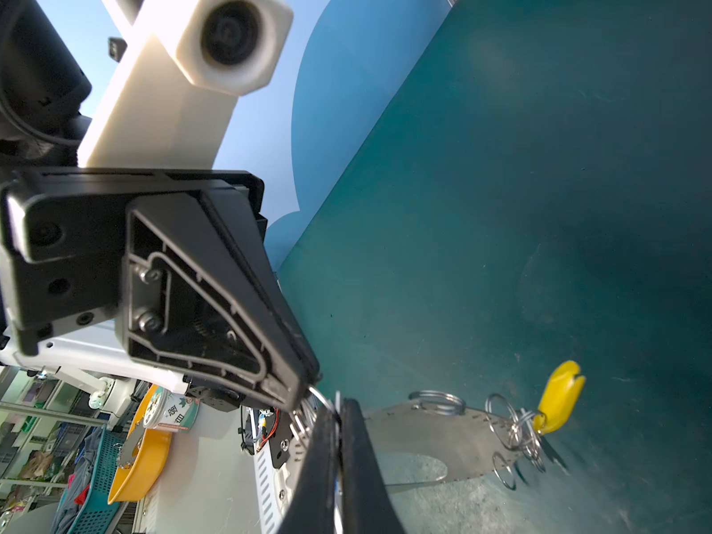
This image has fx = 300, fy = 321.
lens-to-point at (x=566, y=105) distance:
32.8 centimeters.
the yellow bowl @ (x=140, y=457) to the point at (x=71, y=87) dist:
76.3 centimeters.
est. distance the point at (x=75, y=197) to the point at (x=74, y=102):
9.0 centimeters.
